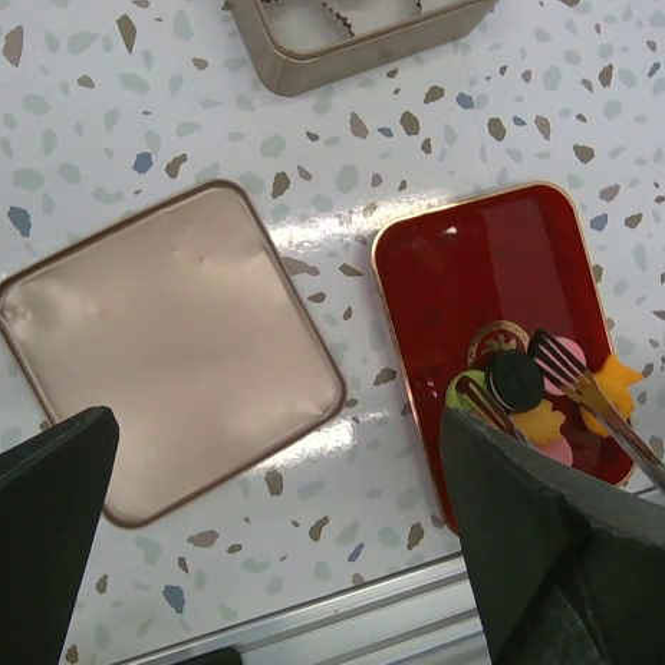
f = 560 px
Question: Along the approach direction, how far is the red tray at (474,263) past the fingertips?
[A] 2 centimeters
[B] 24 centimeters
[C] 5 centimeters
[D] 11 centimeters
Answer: B

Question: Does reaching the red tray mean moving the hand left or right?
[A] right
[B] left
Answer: A

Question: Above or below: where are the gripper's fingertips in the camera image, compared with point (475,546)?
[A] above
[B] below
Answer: A

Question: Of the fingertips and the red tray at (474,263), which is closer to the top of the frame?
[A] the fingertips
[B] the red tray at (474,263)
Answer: B

